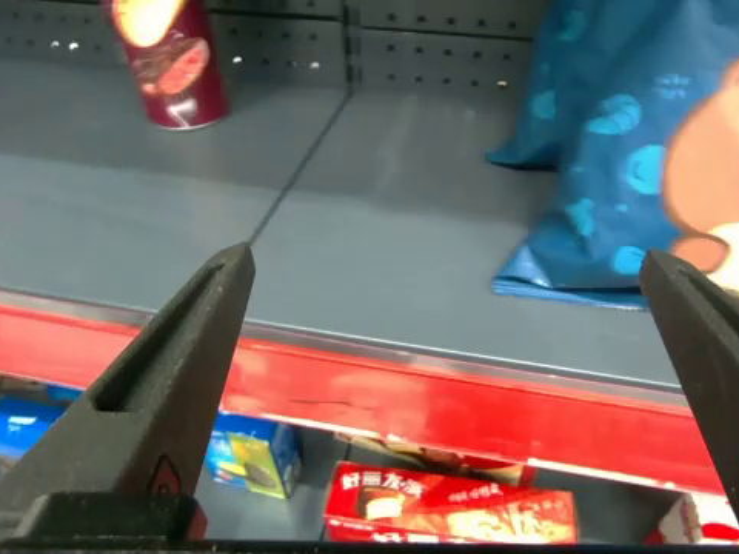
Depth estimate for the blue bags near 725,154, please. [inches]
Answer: Around 7.7 inches.
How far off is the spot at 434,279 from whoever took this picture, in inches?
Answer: It's 11.0 inches away.
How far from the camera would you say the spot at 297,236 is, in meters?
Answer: Its depth is about 0.314 meters.
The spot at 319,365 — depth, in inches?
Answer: Close to 9.8 inches.
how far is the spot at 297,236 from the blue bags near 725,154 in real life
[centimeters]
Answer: Close to 22.6 centimeters.
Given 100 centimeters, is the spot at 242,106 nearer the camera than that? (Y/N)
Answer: Y
